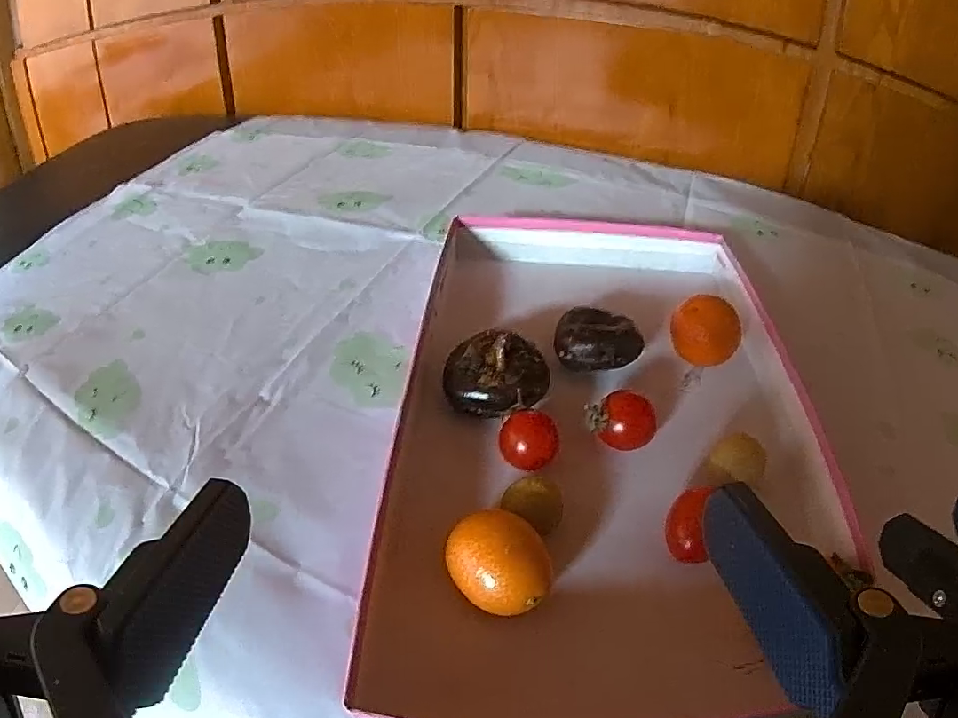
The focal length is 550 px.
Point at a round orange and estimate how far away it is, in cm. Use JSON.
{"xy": [704, 330], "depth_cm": 26.2}
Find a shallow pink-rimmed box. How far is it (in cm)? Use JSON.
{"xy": [391, 485], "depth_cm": 19.5}
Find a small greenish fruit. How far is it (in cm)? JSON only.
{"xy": [535, 501], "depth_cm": 19.7}
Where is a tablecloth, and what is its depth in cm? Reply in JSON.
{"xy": [196, 308], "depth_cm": 32.7}
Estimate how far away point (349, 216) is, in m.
0.414
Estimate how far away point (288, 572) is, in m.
0.189
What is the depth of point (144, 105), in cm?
77.1
